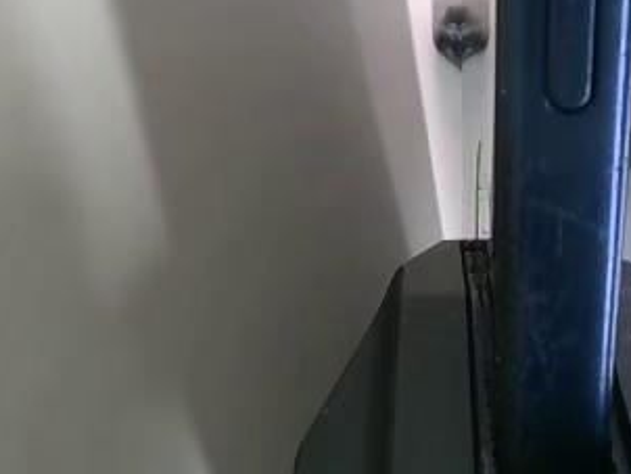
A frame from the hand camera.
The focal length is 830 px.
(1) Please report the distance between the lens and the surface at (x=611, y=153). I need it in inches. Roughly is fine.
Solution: About 2 inches
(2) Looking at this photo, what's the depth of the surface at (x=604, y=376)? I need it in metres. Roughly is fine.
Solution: About 0.06 metres
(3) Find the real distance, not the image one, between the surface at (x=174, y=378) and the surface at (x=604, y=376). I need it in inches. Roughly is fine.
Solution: About 2 inches
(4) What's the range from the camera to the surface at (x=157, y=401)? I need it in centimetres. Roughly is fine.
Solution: About 9 centimetres
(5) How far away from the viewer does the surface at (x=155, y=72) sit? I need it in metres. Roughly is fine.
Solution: About 0.09 metres
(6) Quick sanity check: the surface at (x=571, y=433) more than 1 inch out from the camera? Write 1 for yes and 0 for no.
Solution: 1
